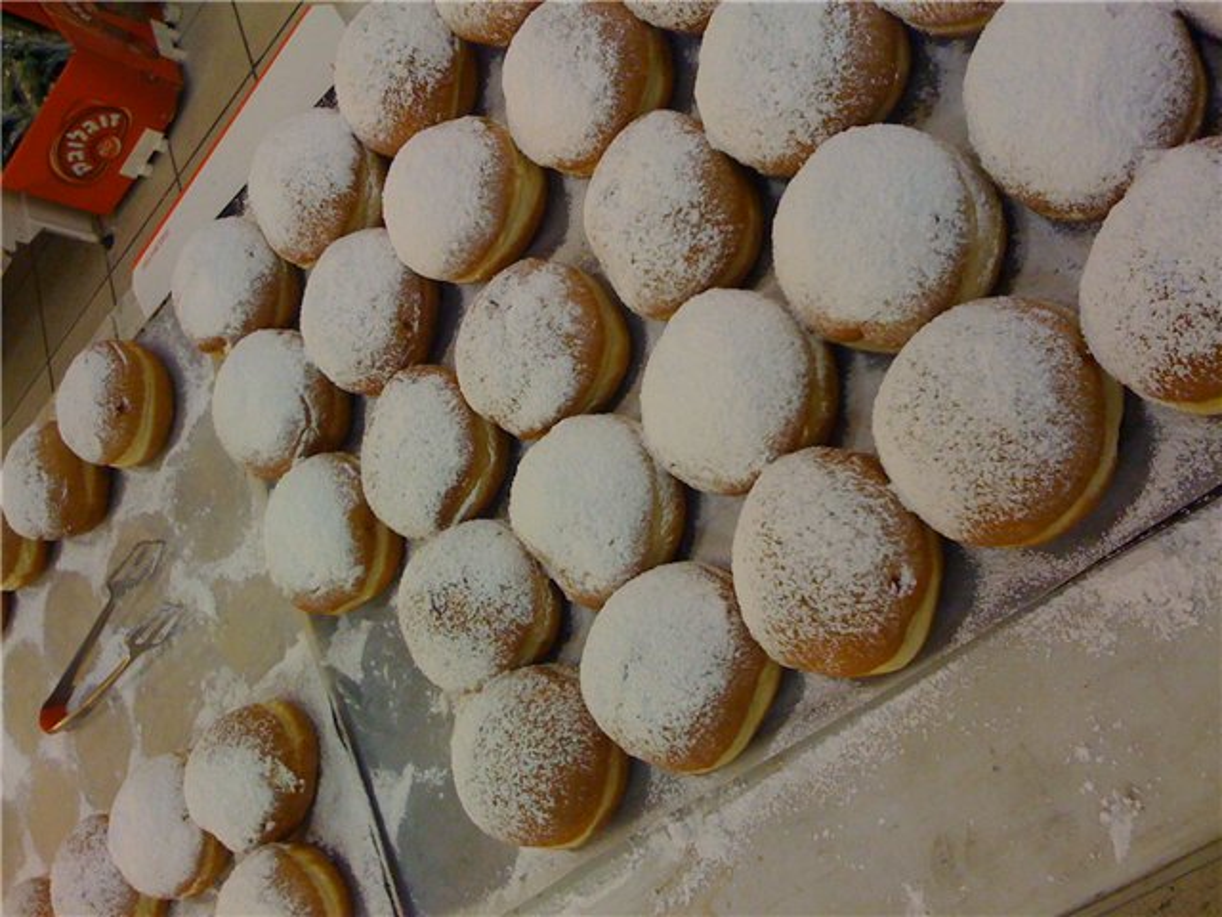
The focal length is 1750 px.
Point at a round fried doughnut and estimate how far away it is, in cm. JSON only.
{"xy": [1161, 281], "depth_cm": 59.7}
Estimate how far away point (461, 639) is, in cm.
74.6
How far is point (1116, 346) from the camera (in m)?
0.609
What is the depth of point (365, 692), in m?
0.814
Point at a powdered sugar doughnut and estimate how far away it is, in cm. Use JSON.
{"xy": [997, 423], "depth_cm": 62.0}
